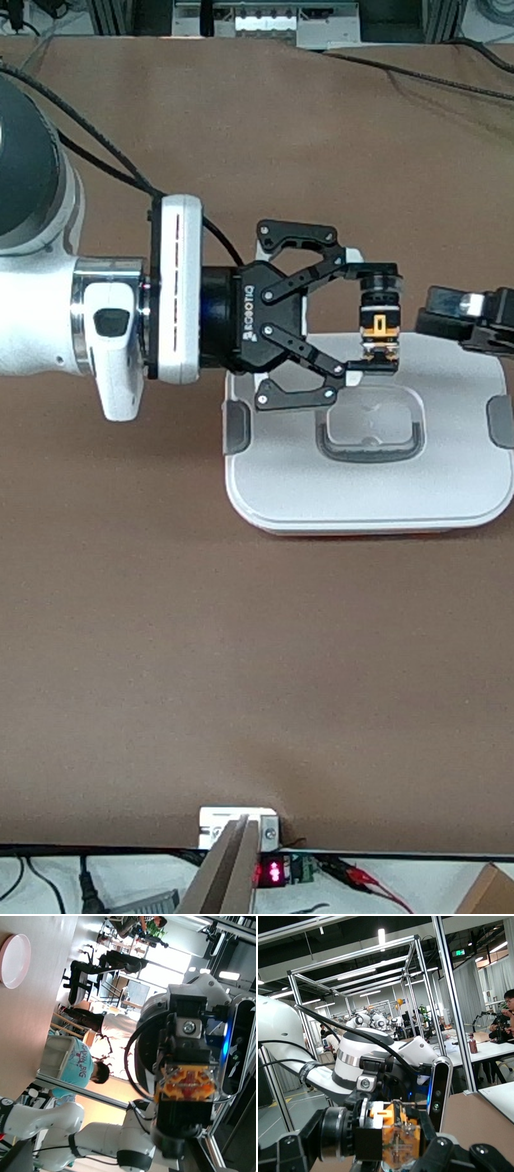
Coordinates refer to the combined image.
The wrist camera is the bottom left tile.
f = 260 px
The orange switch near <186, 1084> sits 7 cm from the gripper's fingertips.
